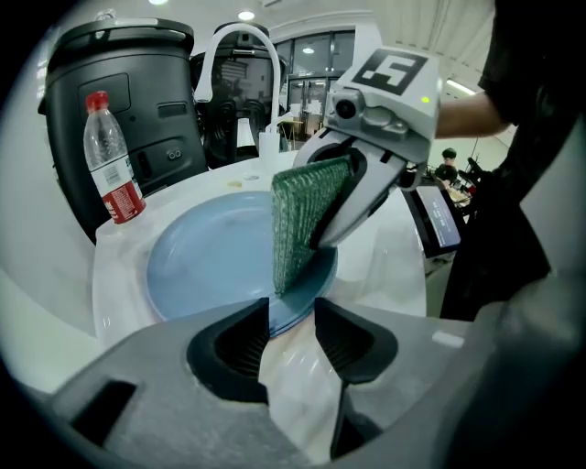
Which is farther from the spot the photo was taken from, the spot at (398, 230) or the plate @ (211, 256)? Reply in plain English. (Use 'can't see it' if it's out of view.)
The spot at (398, 230) is farther.
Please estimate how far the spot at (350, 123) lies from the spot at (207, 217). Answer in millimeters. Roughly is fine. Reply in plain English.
Roughly 242 mm.
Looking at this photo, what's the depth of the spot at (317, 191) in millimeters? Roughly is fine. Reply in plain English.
It's 101 mm away.
